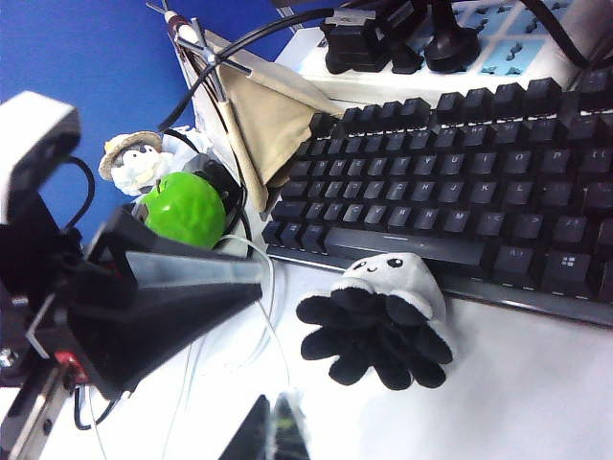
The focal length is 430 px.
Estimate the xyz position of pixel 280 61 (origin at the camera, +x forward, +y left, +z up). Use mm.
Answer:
(583, 43, 222)

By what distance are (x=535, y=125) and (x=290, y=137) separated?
0.20m

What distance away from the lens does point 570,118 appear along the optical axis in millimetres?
240

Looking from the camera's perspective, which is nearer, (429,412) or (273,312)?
(429,412)

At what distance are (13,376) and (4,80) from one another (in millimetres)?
348

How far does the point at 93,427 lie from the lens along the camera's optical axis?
38.8 centimetres

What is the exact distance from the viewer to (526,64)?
28.9 centimetres

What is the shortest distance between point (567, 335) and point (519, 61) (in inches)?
7.17

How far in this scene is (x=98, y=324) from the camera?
0.20 meters

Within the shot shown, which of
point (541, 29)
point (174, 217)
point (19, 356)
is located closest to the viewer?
point (19, 356)

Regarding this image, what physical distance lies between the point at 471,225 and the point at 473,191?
0.84 inches

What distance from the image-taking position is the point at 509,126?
251 mm

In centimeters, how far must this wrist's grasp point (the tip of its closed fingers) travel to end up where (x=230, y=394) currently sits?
25.1

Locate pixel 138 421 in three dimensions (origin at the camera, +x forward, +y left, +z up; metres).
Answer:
(0.366, 0.145, -0.161)

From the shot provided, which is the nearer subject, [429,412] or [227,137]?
[429,412]

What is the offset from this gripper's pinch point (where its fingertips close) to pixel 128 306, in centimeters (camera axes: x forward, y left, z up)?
(10.3, 7.4, 0.2)

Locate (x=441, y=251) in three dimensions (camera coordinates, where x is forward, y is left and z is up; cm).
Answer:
(24.4, -7.2, -1.3)

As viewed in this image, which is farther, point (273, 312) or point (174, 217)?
point (174, 217)

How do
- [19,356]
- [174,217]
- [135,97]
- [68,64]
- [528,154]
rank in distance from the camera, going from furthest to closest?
[135,97] → [68,64] → [174,217] → [528,154] → [19,356]

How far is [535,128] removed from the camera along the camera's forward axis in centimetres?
24.0

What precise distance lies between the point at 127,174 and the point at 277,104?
200mm

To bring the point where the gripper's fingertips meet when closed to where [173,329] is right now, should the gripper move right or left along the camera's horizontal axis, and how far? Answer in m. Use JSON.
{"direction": "left", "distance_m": 0.058}

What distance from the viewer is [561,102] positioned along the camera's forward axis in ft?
0.81

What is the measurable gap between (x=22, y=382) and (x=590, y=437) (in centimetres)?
26.0

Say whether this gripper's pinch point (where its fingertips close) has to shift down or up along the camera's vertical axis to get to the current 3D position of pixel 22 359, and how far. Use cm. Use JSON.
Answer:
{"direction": "down", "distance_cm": 2.3}

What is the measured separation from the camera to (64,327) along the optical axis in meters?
0.18

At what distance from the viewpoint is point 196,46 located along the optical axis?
315 millimetres
